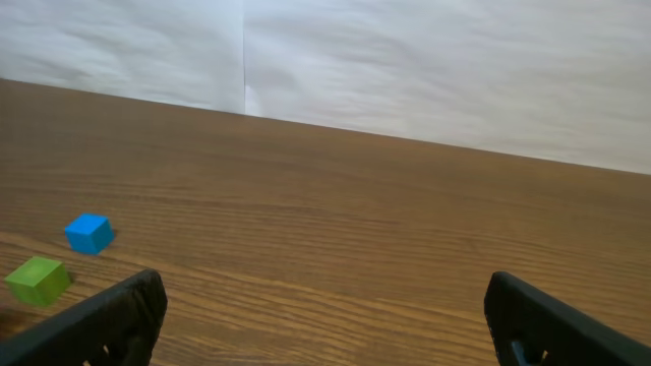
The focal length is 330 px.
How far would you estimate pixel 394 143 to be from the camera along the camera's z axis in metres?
0.604

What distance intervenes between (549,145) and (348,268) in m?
0.487

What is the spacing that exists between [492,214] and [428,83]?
250 millimetres

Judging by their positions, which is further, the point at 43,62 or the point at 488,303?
the point at 43,62

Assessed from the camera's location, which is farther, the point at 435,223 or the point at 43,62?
the point at 43,62

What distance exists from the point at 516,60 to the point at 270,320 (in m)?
0.533

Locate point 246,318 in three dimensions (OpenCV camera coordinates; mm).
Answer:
(-65, 112, 280)

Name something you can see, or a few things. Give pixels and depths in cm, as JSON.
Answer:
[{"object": "blue cube", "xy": [89, 233], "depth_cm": 31.0}, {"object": "pale wall", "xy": [427, 70], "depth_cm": 55.6}]

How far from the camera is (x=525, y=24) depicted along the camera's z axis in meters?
0.500

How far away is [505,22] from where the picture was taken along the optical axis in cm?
50.2

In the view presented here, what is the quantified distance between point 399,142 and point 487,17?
0.770ft

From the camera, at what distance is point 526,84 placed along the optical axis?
545 millimetres

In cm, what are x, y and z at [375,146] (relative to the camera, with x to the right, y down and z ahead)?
(9.1, -6.9, 58.5)

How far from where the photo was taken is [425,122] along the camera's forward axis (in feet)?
1.990

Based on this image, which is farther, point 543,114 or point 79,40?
point 79,40

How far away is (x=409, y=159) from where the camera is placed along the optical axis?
560 mm

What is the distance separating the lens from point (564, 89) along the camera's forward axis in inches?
21.27

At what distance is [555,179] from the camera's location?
0.551m
